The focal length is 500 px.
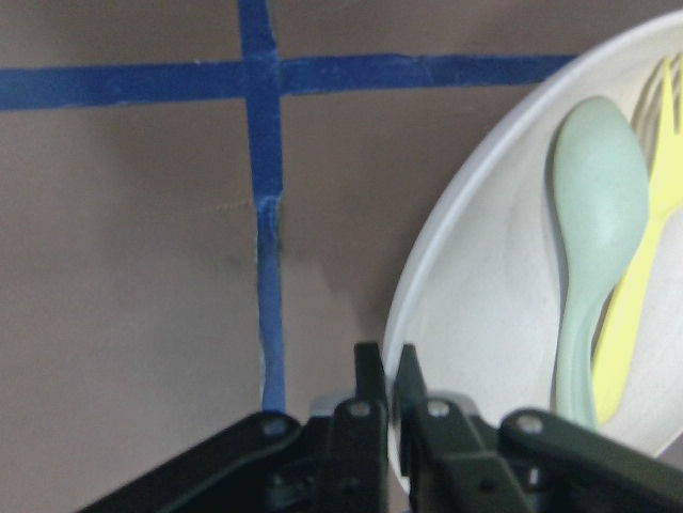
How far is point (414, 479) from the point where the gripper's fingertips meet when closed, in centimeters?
4.5

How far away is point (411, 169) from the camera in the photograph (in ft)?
0.59

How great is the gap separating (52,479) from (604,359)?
0.716ft

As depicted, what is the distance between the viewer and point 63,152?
0.449ft

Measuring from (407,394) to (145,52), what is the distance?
11.3 cm

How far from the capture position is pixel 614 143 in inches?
6.30

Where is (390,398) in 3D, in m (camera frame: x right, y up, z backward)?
(0.011, -0.040, -0.139)

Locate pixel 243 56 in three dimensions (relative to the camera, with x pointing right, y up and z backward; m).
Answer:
(-0.030, 0.057, -0.142)

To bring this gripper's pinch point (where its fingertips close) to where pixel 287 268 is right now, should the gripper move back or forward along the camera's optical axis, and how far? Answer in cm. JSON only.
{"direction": "forward", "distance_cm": 2.1}

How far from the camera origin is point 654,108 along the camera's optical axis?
0.16 m

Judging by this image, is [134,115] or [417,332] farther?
[417,332]

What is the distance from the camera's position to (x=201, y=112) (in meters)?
0.14

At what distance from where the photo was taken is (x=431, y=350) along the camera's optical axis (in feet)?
0.58

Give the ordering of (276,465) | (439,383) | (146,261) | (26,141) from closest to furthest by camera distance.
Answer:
1. (276,465)
2. (26,141)
3. (146,261)
4. (439,383)

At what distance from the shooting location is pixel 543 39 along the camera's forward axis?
0.17 metres

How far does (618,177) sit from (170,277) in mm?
151

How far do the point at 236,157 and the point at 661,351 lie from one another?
0.688 feet

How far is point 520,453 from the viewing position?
102mm

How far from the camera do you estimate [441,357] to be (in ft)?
0.59

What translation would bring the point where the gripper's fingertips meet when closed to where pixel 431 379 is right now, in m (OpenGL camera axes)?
(0.018, -0.007, -0.022)

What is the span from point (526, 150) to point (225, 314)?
11.7 centimetres

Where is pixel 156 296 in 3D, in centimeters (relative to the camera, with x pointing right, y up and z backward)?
(-6.5, -1.4, -16.6)

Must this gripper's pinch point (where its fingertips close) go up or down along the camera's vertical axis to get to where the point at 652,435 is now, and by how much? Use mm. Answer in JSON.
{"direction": "down", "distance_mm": 46}

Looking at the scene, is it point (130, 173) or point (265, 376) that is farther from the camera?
point (265, 376)

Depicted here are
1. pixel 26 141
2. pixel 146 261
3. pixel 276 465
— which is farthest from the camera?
pixel 146 261

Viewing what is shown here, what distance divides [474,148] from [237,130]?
0.09 metres

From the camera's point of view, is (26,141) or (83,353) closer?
(26,141)
